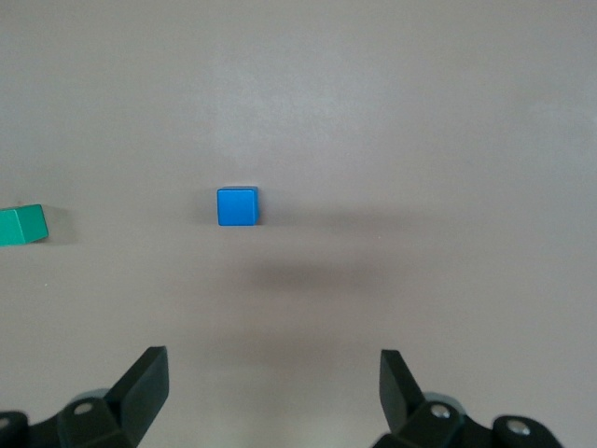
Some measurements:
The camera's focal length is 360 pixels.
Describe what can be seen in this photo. A blue cube sits on a plain, pale greyish surface, with a green cube partly out of view at the left edge. The two black fingers of a gripper reach in from the bottom, open and holding nothing. Soft shadows fall across the surface.
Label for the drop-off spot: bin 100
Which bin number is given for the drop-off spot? Bin 100
From the camera, how far is the surface at (240, 137)? Roughly is fine. 0.51 metres
Would you say the green cube @ (21, 224) lies more than 1 metre from where the camera is? No
How far from the camera would you say the surface at (358, 213) is? Roughly is fine. 0.54 metres
What distance is the blue cube @ (239, 206) from the camera at? Roughly is fine. 0.49 metres
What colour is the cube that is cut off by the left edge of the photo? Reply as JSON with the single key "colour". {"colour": "green"}
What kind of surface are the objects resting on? A plain, pale greyish surface
